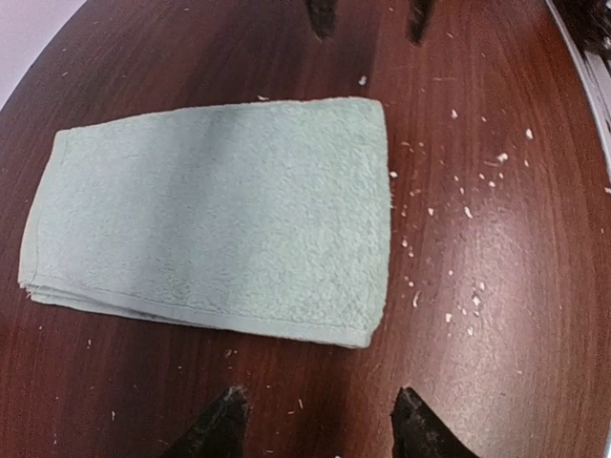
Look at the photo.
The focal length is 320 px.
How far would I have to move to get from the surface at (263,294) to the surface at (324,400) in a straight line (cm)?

roughly 5.8 centimetres

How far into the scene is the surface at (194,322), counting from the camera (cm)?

roughly 14.3 centimetres

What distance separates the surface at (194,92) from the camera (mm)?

roughly 215 millimetres

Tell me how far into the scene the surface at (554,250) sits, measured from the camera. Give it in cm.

roughly 14.5 centimetres

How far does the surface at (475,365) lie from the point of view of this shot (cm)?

roughly 13.3 centimetres

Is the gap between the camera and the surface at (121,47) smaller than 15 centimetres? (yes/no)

no

